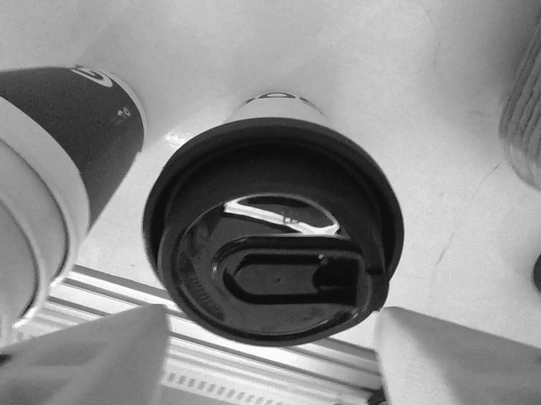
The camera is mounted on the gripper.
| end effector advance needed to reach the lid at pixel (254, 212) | 12 millimetres |
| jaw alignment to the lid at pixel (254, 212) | left: 5 millimetres, then up: 29 millimetres |
